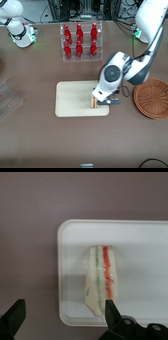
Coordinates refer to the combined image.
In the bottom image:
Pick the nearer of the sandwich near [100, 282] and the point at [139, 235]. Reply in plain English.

It's the sandwich near [100, 282].

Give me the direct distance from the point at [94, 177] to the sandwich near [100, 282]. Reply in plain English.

Looks like 0.214 m.

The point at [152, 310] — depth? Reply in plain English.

The depth is 0.356 m.

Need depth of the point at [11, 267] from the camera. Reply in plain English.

Around 0.318 m.

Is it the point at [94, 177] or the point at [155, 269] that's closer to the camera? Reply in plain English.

The point at [94, 177] is closest.

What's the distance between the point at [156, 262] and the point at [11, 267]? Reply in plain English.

Close to 0.345 m.

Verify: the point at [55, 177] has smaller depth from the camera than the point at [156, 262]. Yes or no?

yes

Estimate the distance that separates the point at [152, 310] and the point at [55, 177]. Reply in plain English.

About 0.392 m.

